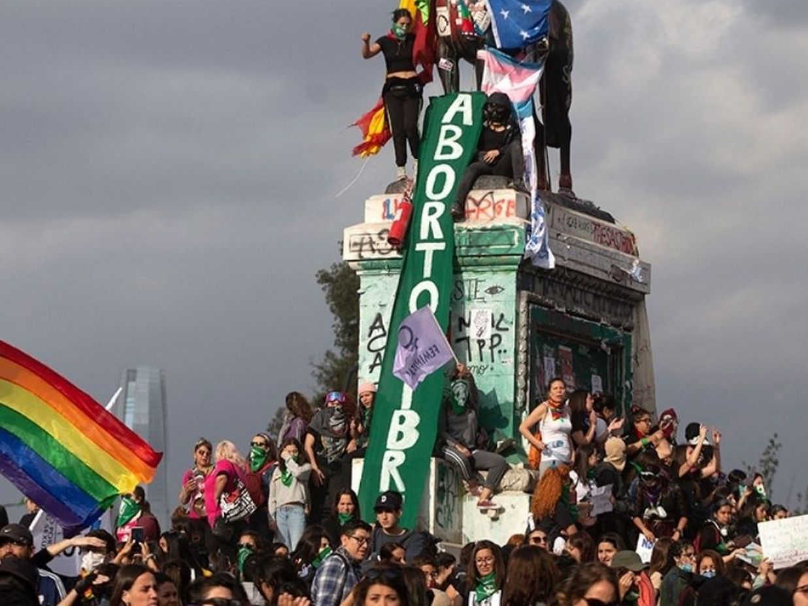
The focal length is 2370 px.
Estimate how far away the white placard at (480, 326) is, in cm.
2492.2
